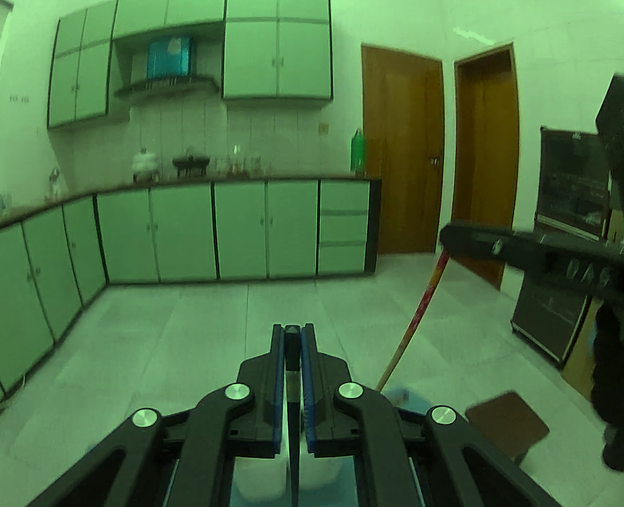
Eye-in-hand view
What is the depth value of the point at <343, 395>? Looking through the camera, the point at <343, 395> is about 0.08 meters away.
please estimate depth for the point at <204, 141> The depth of the point at <204, 141> is 2.30 meters.
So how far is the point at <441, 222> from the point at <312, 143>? From the point at <441, 222> to the point at <312, 143> it is 1.53 meters.
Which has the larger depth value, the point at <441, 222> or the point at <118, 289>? Of the pair the point at <441, 222> and the point at <118, 289>, the one farther out is the point at <441, 222>.
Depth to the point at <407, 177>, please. From the lens, the point at <407, 177> is about 2.72 meters away.
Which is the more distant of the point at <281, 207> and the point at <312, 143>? Out of the point at <281, 207> and the point at <312, 143>, the one further from the camera is the point at <312, 143>.
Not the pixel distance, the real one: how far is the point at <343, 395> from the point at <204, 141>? Taking depth into account, the point at <343, 395> and the point at <204, 141> are 2.59 meters apart.
